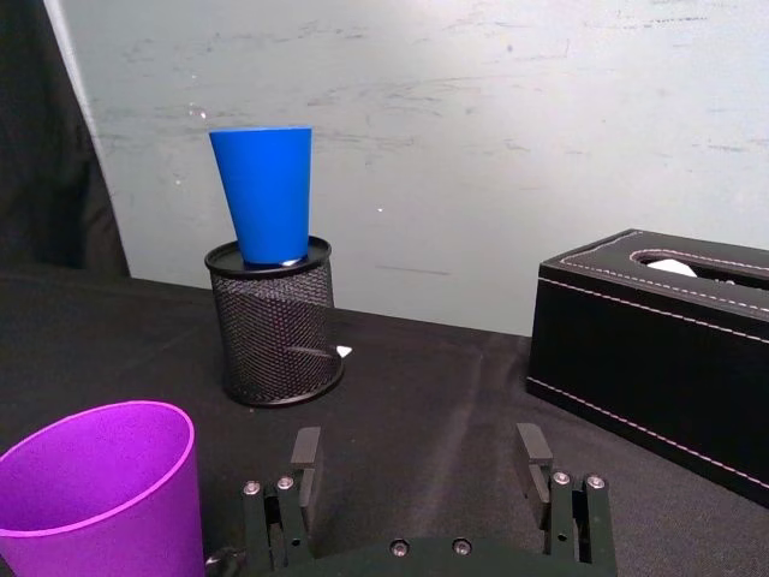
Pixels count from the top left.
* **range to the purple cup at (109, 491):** 192mm
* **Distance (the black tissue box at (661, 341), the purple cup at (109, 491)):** 271mm
